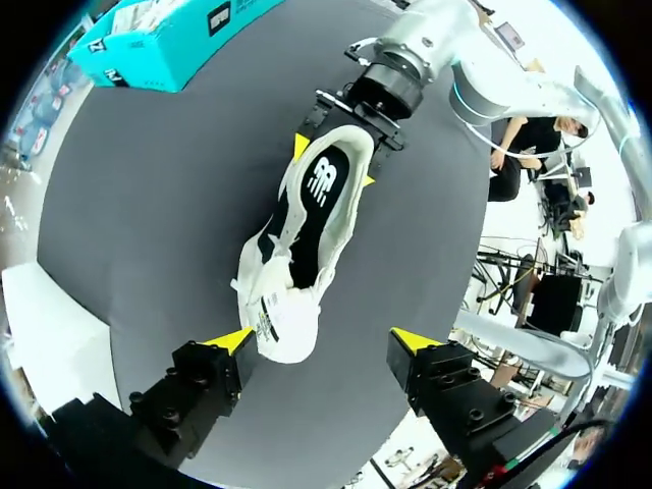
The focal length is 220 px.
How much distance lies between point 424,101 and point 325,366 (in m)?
0.561

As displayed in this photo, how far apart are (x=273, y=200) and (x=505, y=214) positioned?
2.518m

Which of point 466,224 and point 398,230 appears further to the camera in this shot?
point 466,224

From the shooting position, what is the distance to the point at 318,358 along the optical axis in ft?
1.050

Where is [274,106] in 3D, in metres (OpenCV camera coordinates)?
(-0.075, -0.216, 0.267)

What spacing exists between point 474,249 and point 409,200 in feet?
0.767

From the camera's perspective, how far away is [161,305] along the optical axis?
0.241 meters

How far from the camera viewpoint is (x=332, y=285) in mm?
316

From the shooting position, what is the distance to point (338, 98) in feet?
0.707

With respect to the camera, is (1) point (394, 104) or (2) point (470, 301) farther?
(2) point (470, 301)

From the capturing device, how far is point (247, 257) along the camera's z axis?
26.3cm

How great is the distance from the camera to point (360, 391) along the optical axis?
35.3cm

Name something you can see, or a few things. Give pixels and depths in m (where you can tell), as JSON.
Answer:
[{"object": "insole", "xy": [326, 183], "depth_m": 0.264}, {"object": "tongue", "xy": [286, 326]}]

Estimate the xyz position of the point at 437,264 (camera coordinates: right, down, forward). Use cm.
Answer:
(22.2, 2.9, 38.0)

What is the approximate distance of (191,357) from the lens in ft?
0.210

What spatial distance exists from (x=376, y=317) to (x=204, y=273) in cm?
27.9

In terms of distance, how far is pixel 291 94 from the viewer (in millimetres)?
272

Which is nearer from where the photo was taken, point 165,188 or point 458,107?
point 165,188
